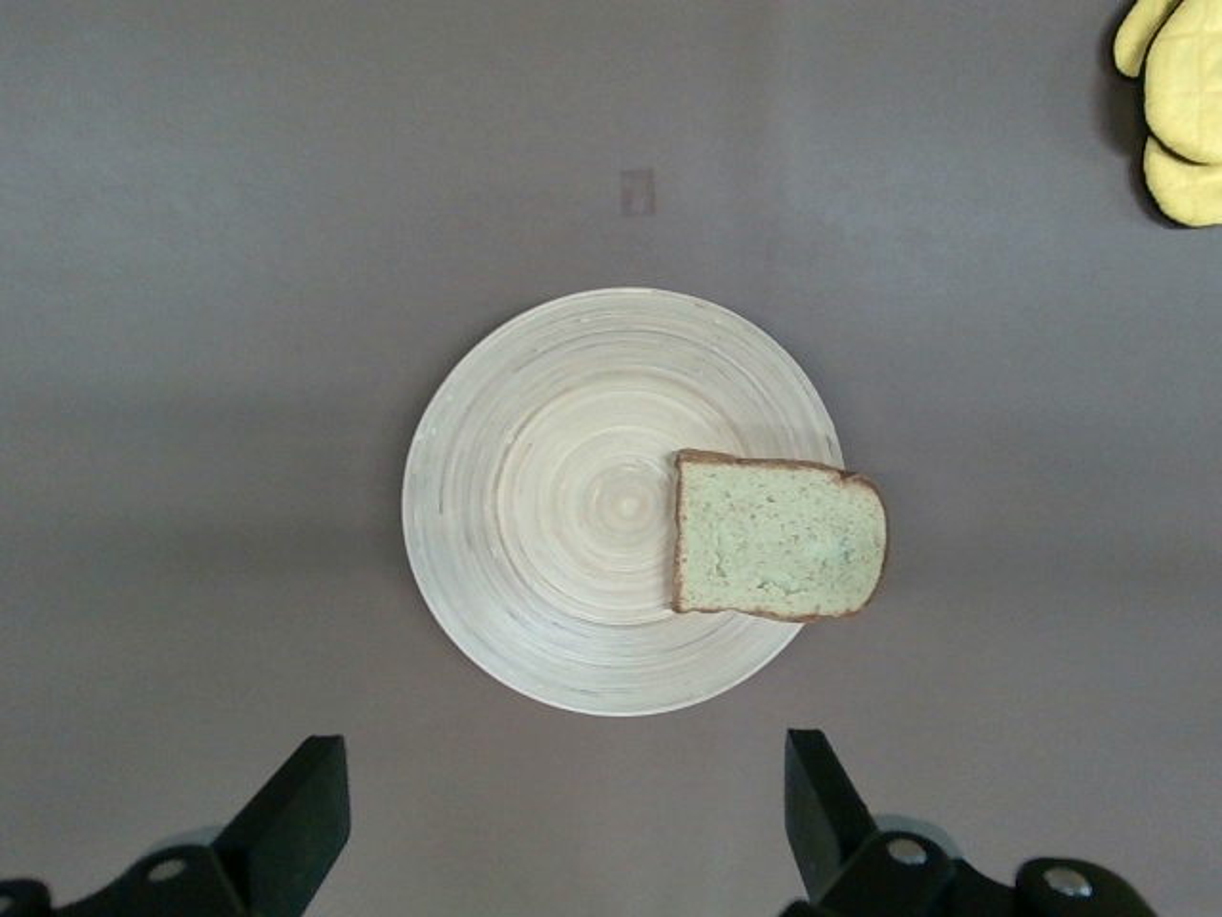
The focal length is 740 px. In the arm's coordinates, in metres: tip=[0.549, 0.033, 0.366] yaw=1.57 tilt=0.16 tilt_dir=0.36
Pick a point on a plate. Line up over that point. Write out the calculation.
Plate: at (548, 438)
Going straight down, the gripper lands at: (572, 437)
Error right in the image ≈ -0.016 m
Error up in the image ≈ 0.001 m
Image right, in the arm's axes = (cos(yaw), sin(yaw)) = (cos(1.57), sin(1.57)) = (0.001, 1.000)
Image up, in the arm's axes = (-sin(yaw), cos(yaw)) = (-1.000, 0.001)
Move = error right · image right + error up · image up = -0.016 · (0.001, 1.000) + 0.001 · (-1.000, 0.001) = (-0.001, -0.016) m
Goal = tip + move = (0.549, 0.033) + (-0.001, -0.016) = (0.548, 0.017) m
Length of the move = √((-0.001)² + (-0.016)²) = 0.016 m
Lined up before the move (within 0.02 m)? 0.016 < 0.02, so yes
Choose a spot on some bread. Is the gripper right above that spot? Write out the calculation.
Bread: at (783, 539)
Going straight down, the gripper lands at: (572, 437)
Error right in the image ≈ 0.140 m
Error up in the image ≈ -0.067 m
Image right, in the arm's axes = (cos(yaw), sin(yaw)) = (cos(1.57), sin(1.57)) = (0.001, 1.000)
Image up, in the arm's axes = (-sin(yaw), cos(yaw)) = (-1.000, 0.001)
Move = error right · image right + error up · image up = 0.140 · (0.001, 1.000) + (-0.067) · (-1.000, 0.001) = (0.067, 0.140) m
Goal = tip + move = (0.549, 0.033) + (0.067, 0.140) = (0.616, 0.173) m
Length of the move = √(0.067² + 0.140²) = 0.155 m
Lined up (within 0.02 m)? 0.155 ≥ 0.02, so no
